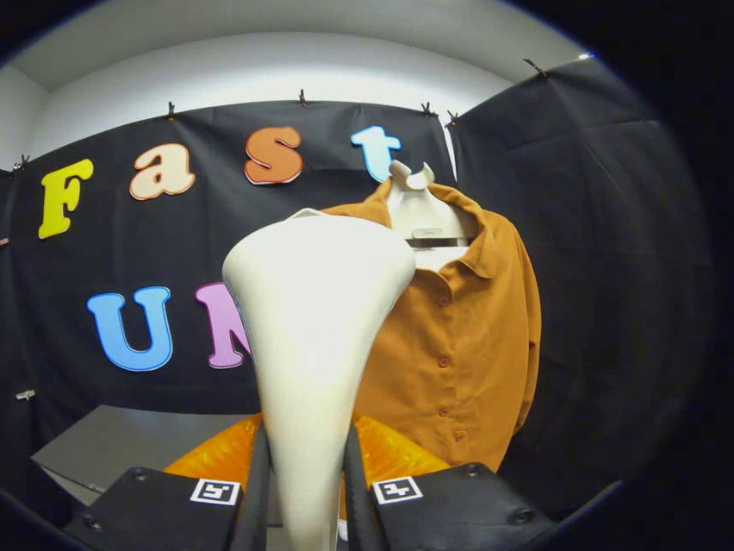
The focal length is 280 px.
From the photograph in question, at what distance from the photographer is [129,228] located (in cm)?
66.0

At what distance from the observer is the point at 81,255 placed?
1.900 feet

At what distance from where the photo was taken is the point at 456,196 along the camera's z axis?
0.407 meters

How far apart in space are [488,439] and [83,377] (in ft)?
4.116

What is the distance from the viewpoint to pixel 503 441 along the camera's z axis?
0.361 meters

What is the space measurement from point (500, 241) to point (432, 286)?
161mm

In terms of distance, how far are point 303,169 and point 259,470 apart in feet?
3.190

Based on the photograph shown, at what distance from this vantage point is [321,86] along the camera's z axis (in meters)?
0.926

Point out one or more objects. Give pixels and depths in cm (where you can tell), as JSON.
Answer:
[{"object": "pale hanger", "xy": [418, 207]}, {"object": "grey table", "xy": [121, 443], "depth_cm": 27.4}, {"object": "white steamer", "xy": [314, 332], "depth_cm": 11.2}, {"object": "orange shirt", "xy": [460, 349], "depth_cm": 37.7}]

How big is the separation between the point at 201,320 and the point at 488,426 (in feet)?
2.732

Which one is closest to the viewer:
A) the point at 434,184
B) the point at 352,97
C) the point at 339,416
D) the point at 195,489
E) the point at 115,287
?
the point at 195,489

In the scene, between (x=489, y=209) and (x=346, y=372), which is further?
(x=489, y=209)

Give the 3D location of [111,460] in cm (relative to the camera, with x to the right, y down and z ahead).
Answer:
(-41.0, 36.8, 21.6)

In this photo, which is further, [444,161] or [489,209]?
[444,161]

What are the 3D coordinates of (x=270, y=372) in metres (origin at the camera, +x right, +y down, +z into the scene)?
(-0.039, 0.047, 0.106)

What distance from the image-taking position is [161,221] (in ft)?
2.320

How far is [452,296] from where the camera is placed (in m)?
0.372

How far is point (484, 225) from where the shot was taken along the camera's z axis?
0.377 m
